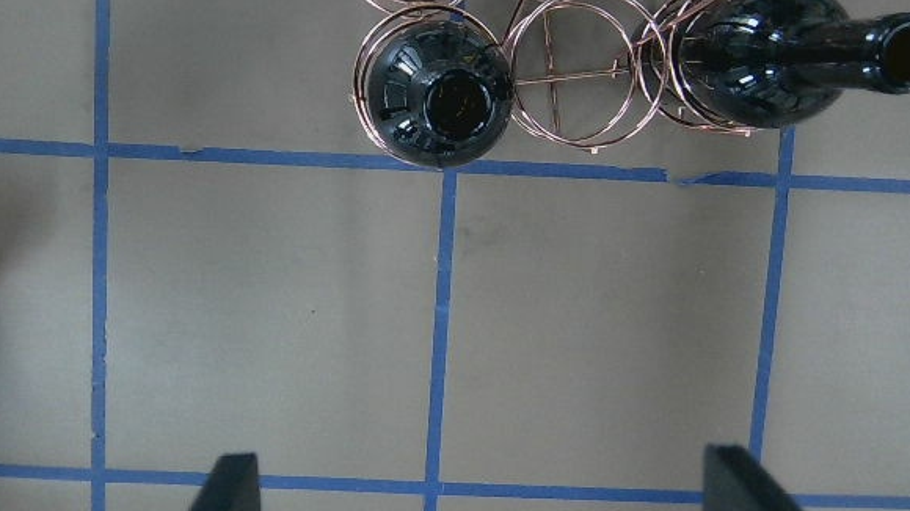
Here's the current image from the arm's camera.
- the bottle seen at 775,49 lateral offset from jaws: 14.7 cm right
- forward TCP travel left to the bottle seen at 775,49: 17.8 cm
